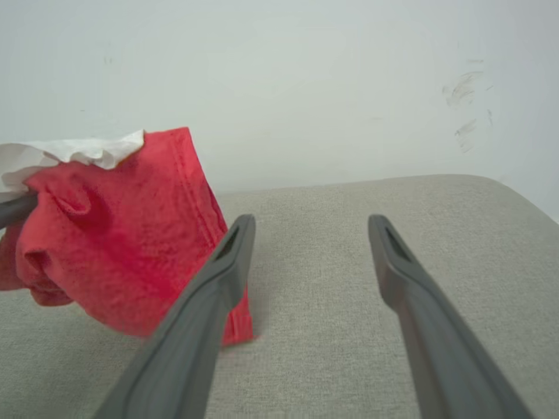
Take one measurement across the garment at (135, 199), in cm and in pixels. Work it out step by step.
Real size ≈ 16.1 cm
Edge pixels: (48, 306), (189, 134)
Size in pixels = sqrt((189 - 48)^2 + (306 - 134)^2) = 222 px
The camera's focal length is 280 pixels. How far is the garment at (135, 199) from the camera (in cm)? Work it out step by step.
Depth = focal length * real size / size in pixels = 280 * 16.1 / 222 = 20.3 cm
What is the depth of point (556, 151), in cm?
65.9
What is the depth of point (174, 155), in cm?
21.3
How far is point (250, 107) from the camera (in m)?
0.619
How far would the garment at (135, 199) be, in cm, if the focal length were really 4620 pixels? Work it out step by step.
Depth = focal length * real size / size in pixels = 4620 * 16.1 / 222 = 335.1 cm
